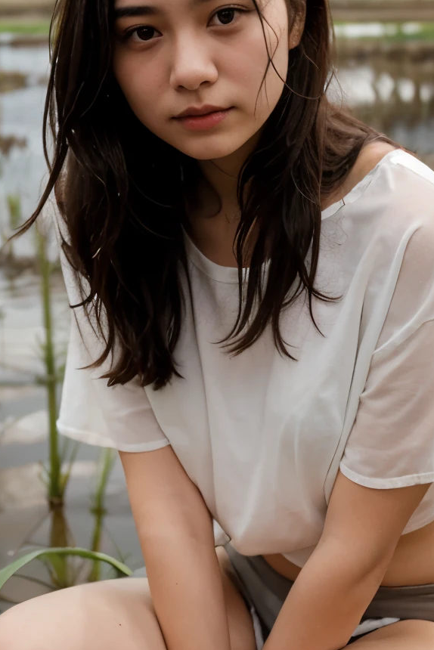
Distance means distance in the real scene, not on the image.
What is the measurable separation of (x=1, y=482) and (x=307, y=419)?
3.69ft

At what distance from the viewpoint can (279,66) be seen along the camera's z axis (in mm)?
1024

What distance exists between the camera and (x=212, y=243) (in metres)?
1.20

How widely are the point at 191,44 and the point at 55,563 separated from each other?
3.33 feet

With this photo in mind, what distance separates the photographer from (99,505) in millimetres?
1690

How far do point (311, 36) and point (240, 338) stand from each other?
1.13ft

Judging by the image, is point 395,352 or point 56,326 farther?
point 56,326

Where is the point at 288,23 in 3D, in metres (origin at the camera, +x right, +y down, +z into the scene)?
(0.08, -0.32, 1.06)

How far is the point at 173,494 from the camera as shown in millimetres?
1219

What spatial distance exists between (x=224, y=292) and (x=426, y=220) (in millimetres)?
270

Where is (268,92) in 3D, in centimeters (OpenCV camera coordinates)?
(5, -24, 102)

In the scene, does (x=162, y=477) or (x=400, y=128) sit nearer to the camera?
(x=162, y=477)

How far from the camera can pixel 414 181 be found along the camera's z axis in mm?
1034

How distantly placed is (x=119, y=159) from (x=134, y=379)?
10.7 inches

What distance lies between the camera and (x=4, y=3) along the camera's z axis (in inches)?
204

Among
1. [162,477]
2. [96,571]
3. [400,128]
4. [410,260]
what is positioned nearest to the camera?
[410,260]

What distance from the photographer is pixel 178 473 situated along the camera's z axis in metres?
1.24

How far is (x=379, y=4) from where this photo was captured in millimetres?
4844

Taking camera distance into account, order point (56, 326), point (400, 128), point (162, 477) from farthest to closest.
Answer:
point (400, 128) > point (56, 326) > point (162, 477)

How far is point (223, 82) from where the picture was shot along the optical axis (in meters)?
0.99

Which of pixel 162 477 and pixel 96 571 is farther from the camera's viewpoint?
pixel 96 571

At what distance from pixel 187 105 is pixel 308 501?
1.48 ft

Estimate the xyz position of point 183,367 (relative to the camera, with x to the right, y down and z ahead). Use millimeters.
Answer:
(-40, 51, 1194)
